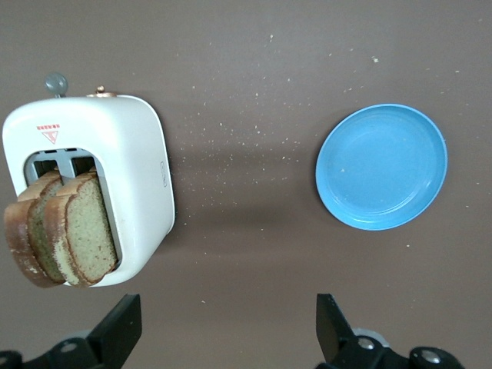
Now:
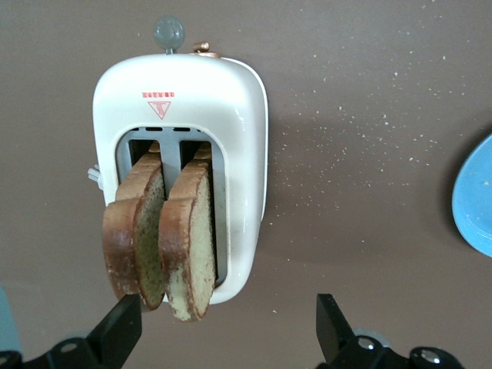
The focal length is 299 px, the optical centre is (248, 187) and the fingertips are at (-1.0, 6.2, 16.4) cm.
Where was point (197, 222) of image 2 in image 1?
[79, 212]
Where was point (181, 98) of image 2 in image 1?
[65, 128]
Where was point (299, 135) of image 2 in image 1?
[194, 149]
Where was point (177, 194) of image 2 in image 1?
[61, 193]
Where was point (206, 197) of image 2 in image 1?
[94, 197]
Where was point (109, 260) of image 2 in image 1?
[10, 242]
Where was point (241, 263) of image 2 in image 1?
[132, 246]
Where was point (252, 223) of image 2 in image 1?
[136, 213]
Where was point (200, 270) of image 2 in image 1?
[89, 248]
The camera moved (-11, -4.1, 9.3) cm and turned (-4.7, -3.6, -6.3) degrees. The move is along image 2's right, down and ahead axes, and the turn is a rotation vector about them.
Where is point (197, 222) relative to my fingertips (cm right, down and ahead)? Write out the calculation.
Same point in image 1: (79, 212)
Lens distortion: small
Corrected for the turn = (79, 212) rotated by (4.7, 3.6, 6.3) degrees = (103, 170)
Shift in x = 103 − 197 = -94 px
Pixels from centre = 103 − 248 = -145 px
Depth = (focal length × move right − pixels from centre × move ahead) / shift = (299 × (-11) − (-145) × 9.3) / (-94) = (-3289 − (-1348.5)) / (-94) = -1940.5 / (-94) = 20.6 cm
Right of the camera = (x − centre x) × depth / focal length = (197 − 248) × 20.6 / 299 = -3.5 cm
Down from the camera = (y − centre y) × depth / focal length = (222 − 187) × 20.6 / 299 = 2.4 cm
From the fingertips = (right, down, depth) − fingertips = (-3.5, 2.4, 20.6) − (-1.0, 6.2, 16.4) = (-2.5, -3.8, 4.2) cm
Between the fingers? no
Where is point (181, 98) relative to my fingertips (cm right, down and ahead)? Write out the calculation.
Same point in image 1: (65, 128)
Lens distortion: small
Corrected for the turn = (65, 128) rotated by (4.7, 3.6, 6.3) degrees = (95, 86)
Shift in x = 95 − 181 = -86 px
Pixels from centre = 95 − 248 = -153 px
Depth = (focal length × move right − pixels from centre × move ahead) / shift = (299 × (-11) − (-153) × 9.3) / (-86) = (-3289 − (-1422.9)) / (-86) = -1866.1 / (-86) = 21.7 cm
Right of the camera = (x − centre x) × depth / focal length = (181 − 248) × 21.7 / 299 = -4.9 cm
Down from the camera = (y − centre y) × depth / focal length = (98 − 187) × 21.7 / 299 = -6.5 cm
From the fingertips = (right, down, depth) − fingertips = (-4.9, -6.5, 21.7) − (-1.0, 6.2, 16.4) = (-3.9, -12.7, 5.3) cm
Between the fingers? no
